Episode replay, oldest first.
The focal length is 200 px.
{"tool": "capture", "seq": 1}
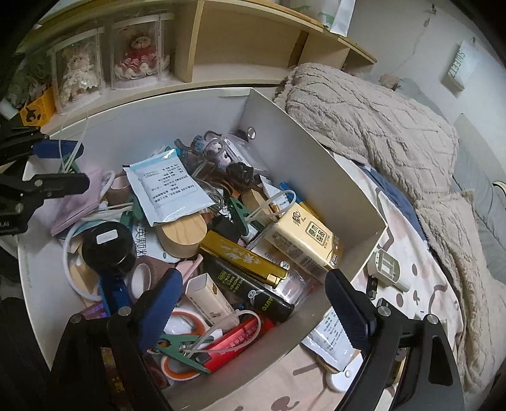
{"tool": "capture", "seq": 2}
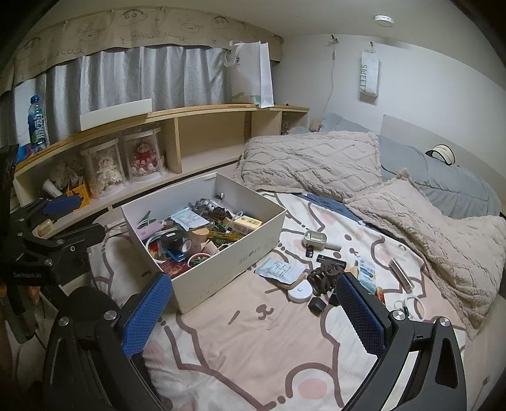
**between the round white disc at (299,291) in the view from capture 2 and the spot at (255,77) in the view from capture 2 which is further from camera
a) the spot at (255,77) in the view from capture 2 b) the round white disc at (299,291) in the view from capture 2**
a) the spot at (255,77) in the view from capture 2

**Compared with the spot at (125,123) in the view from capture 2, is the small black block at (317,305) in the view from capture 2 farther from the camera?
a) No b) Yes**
a) No

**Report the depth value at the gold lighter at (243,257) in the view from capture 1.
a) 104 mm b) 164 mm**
b) 164 mm

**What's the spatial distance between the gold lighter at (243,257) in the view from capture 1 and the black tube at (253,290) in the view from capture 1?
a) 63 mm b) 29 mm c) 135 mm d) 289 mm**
b) 29 mm

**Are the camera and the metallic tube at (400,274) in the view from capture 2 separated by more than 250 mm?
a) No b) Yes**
b) Yes

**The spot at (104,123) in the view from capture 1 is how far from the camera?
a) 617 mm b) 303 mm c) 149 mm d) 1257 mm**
c) 149 mm

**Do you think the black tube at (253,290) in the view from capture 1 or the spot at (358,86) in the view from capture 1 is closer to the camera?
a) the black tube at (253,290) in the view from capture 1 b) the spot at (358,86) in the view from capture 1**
a) the black tube at (253,290) in the view from capture 1

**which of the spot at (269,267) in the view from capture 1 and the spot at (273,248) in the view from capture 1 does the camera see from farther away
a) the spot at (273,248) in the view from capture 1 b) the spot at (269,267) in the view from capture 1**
a) the spot at (273,248) in the view from capture 1

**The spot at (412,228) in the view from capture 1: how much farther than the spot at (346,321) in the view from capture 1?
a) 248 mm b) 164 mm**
a) 248 mm

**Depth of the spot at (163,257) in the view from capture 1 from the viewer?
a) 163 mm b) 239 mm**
a) 163 mm

